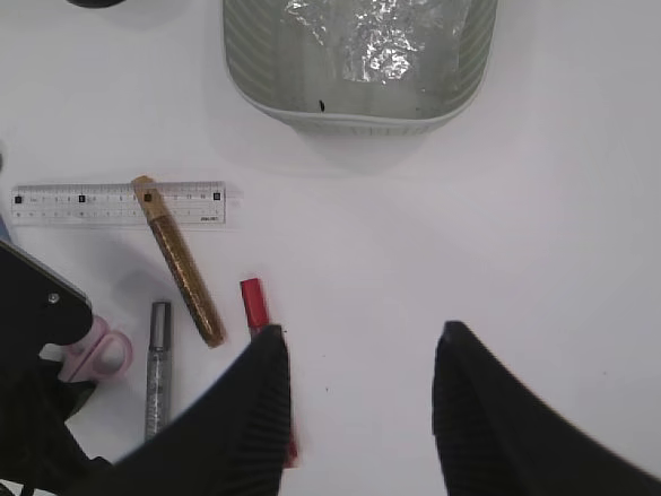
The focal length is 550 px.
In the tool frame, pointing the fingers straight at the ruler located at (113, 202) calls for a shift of 17.1 centimeters left and 7.9 centimeters down.
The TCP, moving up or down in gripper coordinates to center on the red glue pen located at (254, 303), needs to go 13.5 centimeters down.
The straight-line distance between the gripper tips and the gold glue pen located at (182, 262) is 29.1 centimeters.
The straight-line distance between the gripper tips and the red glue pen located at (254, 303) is 27.3 centimeters.
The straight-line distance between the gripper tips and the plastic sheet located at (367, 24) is 31.5 centimeters.
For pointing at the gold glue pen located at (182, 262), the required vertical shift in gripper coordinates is down.
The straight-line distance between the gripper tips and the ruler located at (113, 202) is 33.3 centimeters.
